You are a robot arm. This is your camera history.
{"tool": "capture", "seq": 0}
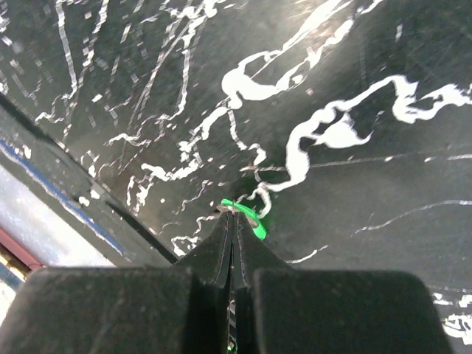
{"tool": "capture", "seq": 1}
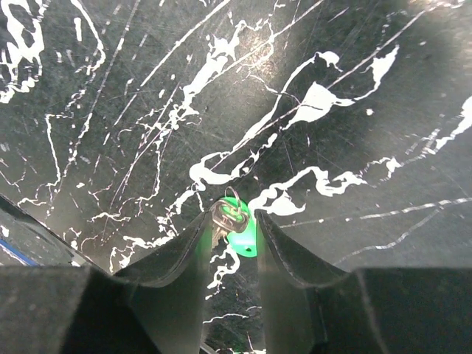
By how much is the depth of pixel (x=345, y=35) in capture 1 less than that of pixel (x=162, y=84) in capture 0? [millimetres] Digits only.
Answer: 45
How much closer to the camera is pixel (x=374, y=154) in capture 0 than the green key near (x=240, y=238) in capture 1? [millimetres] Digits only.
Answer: 65
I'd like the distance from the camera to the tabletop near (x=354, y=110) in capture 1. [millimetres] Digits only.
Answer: 125
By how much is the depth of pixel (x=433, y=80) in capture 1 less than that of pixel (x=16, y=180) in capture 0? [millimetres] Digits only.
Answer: 254
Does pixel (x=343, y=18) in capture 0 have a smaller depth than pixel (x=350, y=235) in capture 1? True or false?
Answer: true
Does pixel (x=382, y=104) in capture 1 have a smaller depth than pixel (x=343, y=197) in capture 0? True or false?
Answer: true
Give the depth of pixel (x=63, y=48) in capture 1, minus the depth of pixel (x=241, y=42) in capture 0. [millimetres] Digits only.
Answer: 33
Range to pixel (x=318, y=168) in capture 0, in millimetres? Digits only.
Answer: 142
